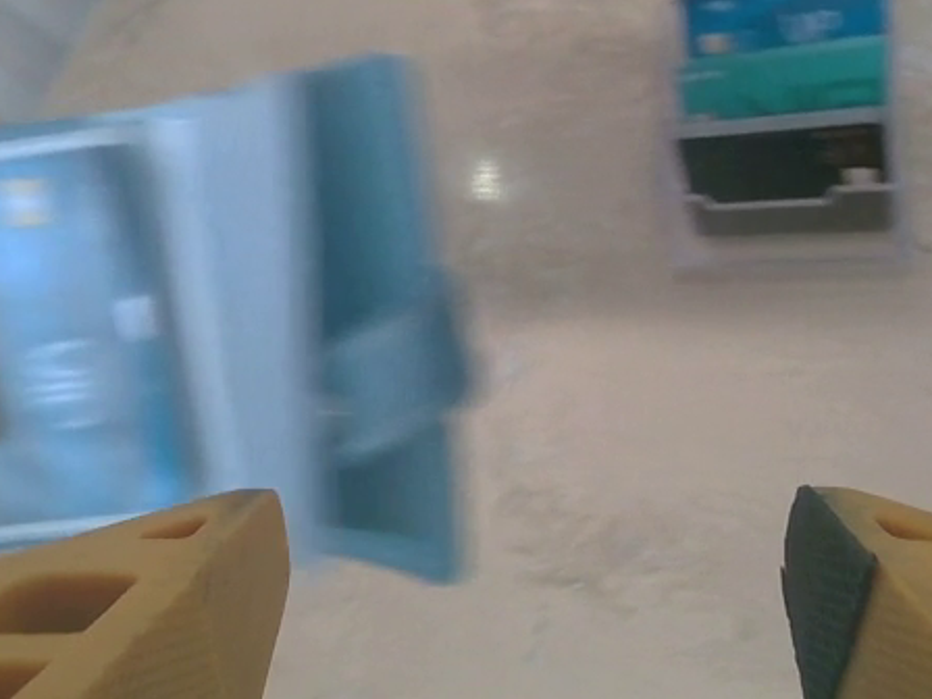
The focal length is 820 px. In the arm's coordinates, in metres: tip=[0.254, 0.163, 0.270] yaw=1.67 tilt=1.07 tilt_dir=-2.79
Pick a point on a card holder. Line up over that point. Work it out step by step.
Card holder: pixel (188, 302)
Where the gripper would land: (834, 664)
Offset right in the image: about -0.102 m
Offset up in the image: about 0.063 m
Image right, in the arm's axes = (cos(yaw), sin(yaw)) = (cos(1.67), sin(1.67)) = (-0.099, 0.995)
Image up, in the arm's axes = (-sin(yaw), cos(yaw)) = (-0.995, -0.099)
Move = offset right * image right + offset up * image up = -0.102 * (-0.099, 0.995) + 0.063 * (-0.995, -0.099) = (-0.053, -0.108) m
Goal = tip + move = (0.254, 0.163) + (-0.053, -0.108) = (0.201, 0.055) m
Length of the move = sqrt((-0.053)^2 + (-0.108)^2) = 0.120 m
Lined up already (within 0.02 m)? 0.120 >= 0.02, so no
